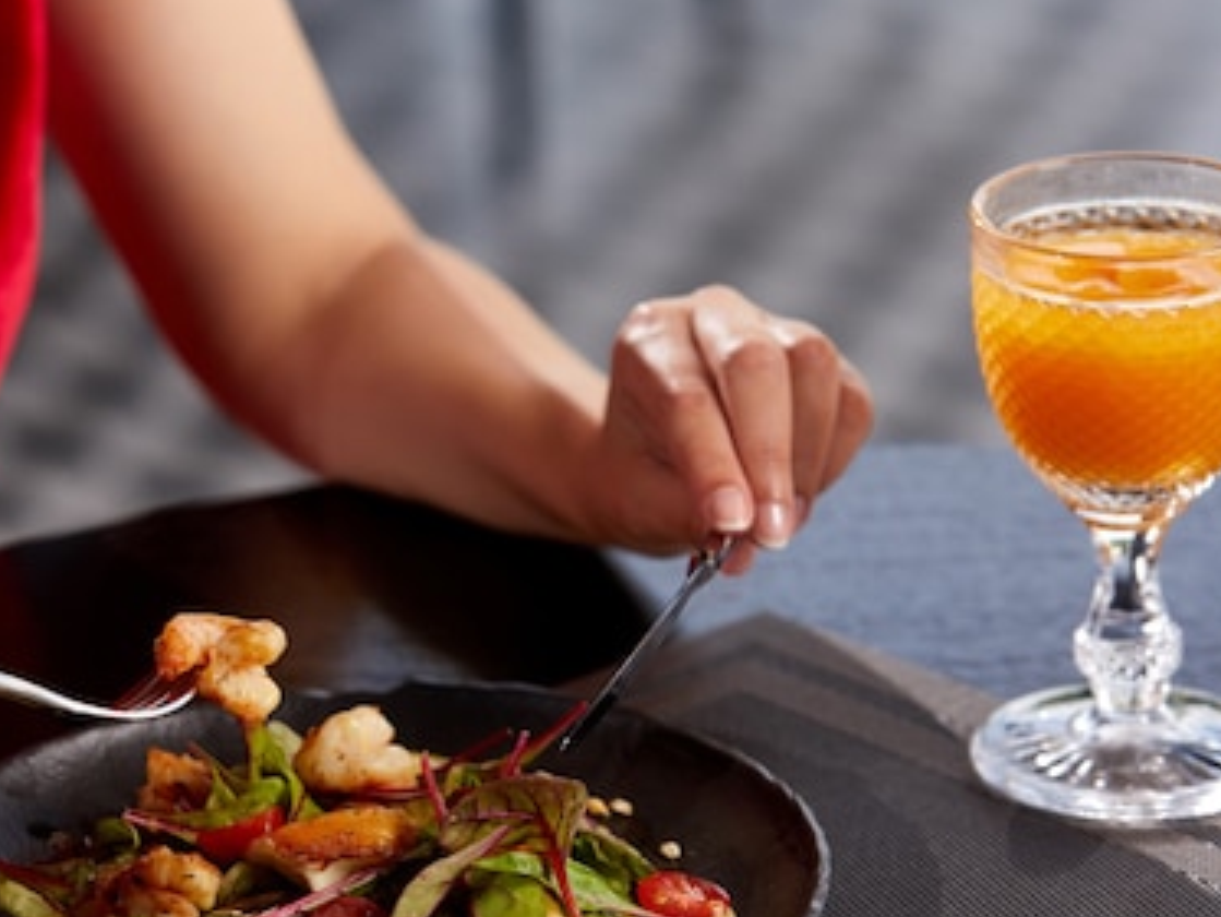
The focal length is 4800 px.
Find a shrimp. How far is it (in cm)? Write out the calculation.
Pixel: (224, 659)
Edge pixels: (162, 630), (279, 689)
Apparent size = √((279 − 162)² + (689 − 630)²) = 131 px
True size ≈ 3.7 cm
Distance = focal length × true size / apparent size = 4800 × 3.7 / 131 = 135.6 cm
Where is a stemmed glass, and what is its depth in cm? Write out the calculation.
Pixel: (1127, 450)
Edge pixels: (1127, 155), (1127, 823)
Apparent size = 823 − 155 = 668 px
True size ≈ 19.4 cm
Distance = focal length × true size / apparent size = 4800 × 19.4 / 668 = 139.4 cm
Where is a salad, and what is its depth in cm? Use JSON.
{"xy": [355, 885], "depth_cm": 128.6}
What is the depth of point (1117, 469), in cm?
140.7
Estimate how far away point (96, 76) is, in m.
1.75
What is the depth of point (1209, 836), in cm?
135.2
